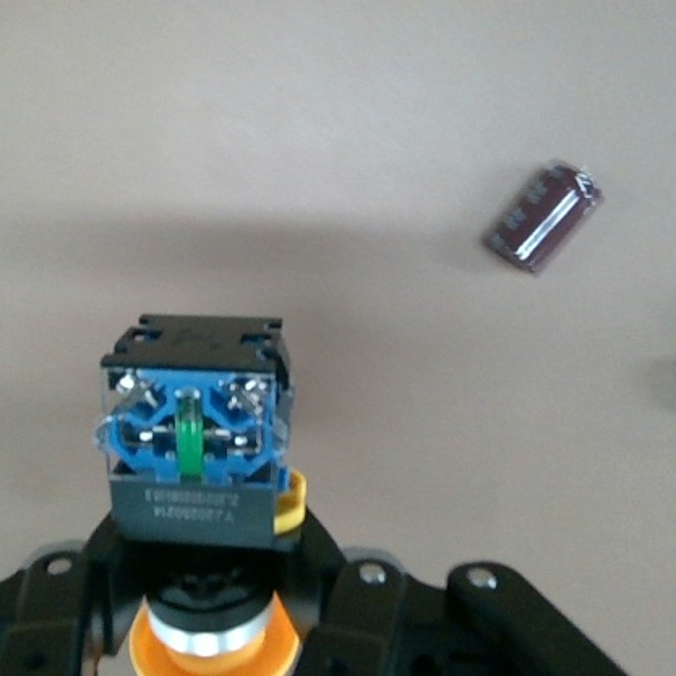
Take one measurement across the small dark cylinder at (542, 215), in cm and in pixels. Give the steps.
Physical size ≈ 5.6 cm
Endpoints: (504, 260), (581, 170)
Size in the image = sqrt((581 - 504)^2 + (260 - 170)^2) = 118 px
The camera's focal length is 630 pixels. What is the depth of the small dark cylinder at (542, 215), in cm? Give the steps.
Depth = focal length * physical size / size in the image = 630 * 5.6 / 118 = 29.9 cm
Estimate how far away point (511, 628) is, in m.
0.095
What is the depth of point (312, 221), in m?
0.337
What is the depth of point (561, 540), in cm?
36.2
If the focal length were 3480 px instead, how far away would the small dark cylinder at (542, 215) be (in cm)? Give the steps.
Depth = focal length * physical size / size in the image = 3480 * 5.6 / 118 = 165.2 cm
